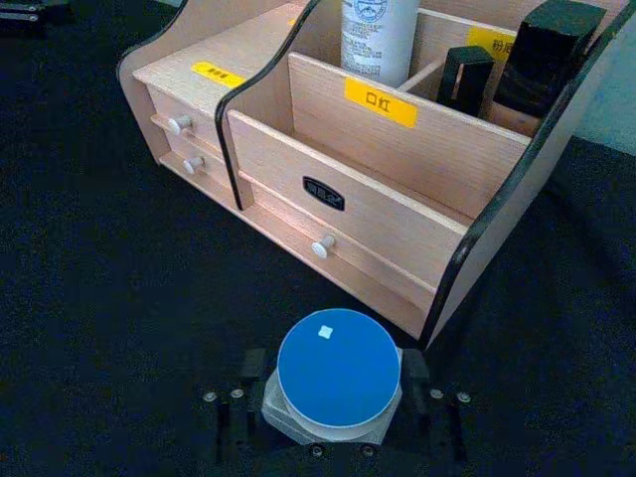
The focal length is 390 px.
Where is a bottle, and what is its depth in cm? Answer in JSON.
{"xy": [379, 27], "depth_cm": 21.8}
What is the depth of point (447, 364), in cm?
22.2
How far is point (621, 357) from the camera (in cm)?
21.9
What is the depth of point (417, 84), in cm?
23.6
